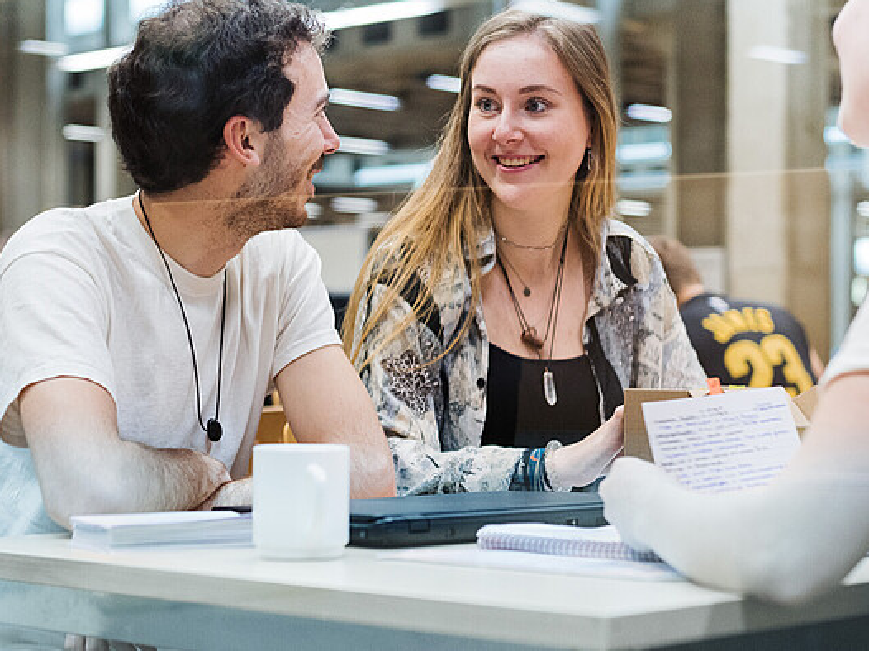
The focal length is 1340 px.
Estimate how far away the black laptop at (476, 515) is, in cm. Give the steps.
Endpoints: (349, 526), (602, 508)
Physical size ≈ 22.6 cm
Size in the image = √((602 - 349)² + (526 - 508)²) = 254 px
Depth = focal length × physical size / size in the image = 1340 × 22.6 / 254 = 119.2 cm
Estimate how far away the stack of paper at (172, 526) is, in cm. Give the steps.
Endpoints: (71, 531), (252, 528)
Physical size ≈ 15.7 cm
Size in the image = √((252 - 71)² + (531 - 528)²) = 181 px
Depth = focal length × physical size / size in the image = 1340 × 15.7 / 181 = 116.2 cm
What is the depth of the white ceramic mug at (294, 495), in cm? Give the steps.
Endpoints: (299, 443), (299, 560)
Physical size ≈ 9.4 cm
Size in the image = 560 - 443 = 117 px
Depth = focal length × physical size / size in the image = 1340 × 9.4 / 117 = 107.7 cm
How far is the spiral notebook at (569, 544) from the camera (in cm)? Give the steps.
Endpoints: (477, 539), (654, 554)
Physical size ≈ 14.3 cm
Size in the image = √((654 - 477)² + (554 - 539)²) = 178 px
Depth = focal length × physical size / size in the image = 1340 × 14.3 / 178 = 107.7 cm
